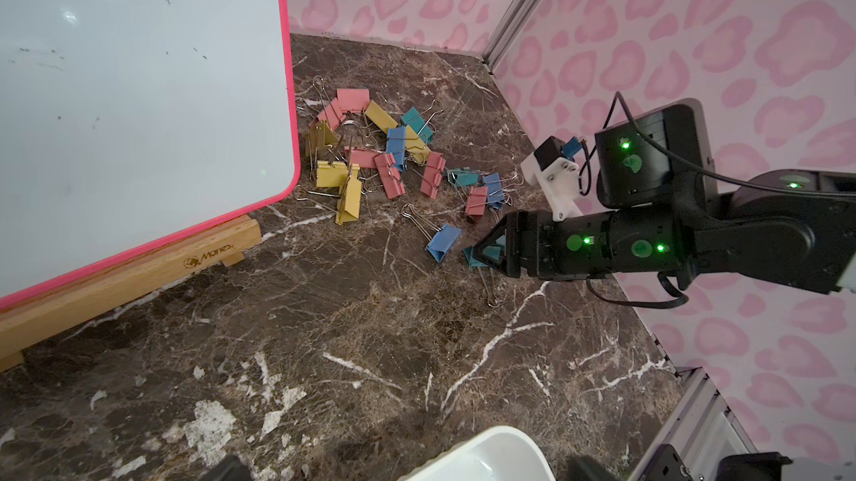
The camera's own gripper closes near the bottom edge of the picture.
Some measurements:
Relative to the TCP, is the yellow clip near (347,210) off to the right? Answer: No.
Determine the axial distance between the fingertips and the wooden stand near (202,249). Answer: About 6.6 inches.
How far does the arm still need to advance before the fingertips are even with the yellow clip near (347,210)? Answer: About 11.6 inches.
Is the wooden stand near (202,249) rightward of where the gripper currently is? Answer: No.
